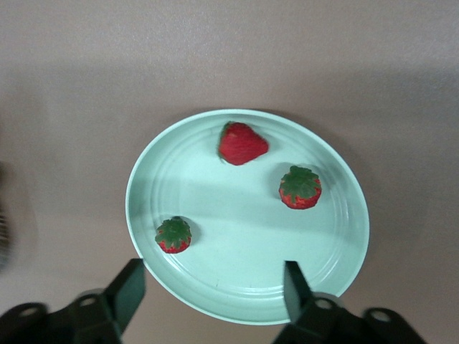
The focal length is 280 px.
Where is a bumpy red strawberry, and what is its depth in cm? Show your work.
Location: (173, 238)
Edges: (163, 221), (184, 250)
Span in the image = √((184 − 163)² + (250 − 221)²) = 36 px
Actual span ≈ 3.2 cm
Distance from the camera = focal length × actual span ÷ span in the image = 280 × 3.2 ÷ 36 = 24.9 cm
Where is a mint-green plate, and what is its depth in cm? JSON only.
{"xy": [246, 232], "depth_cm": 25.1}
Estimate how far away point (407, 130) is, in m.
0.20
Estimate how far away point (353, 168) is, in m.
0.22
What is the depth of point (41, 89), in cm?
24.7
